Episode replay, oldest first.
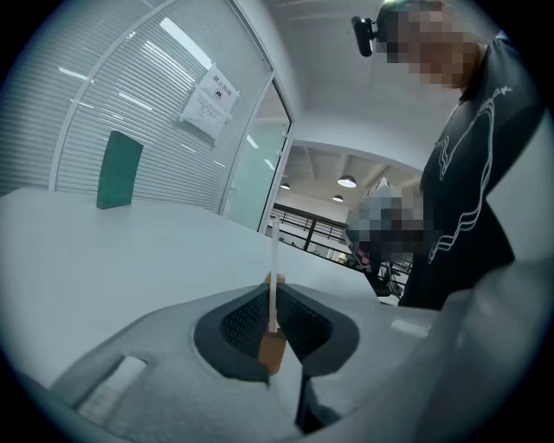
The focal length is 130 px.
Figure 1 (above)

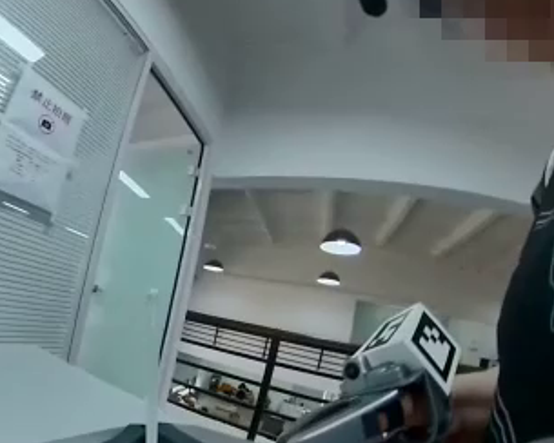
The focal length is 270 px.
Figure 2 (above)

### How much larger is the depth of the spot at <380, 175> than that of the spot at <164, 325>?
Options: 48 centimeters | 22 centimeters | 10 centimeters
48 centimeters

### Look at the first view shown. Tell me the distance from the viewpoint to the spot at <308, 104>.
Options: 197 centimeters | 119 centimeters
197 centimeters

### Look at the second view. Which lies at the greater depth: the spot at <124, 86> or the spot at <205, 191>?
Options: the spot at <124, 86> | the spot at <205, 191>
the spot at <205, 191>

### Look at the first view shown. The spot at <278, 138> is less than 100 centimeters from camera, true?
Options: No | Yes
No

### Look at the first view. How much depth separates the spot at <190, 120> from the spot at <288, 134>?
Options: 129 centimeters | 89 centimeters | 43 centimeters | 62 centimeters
129 centimeters

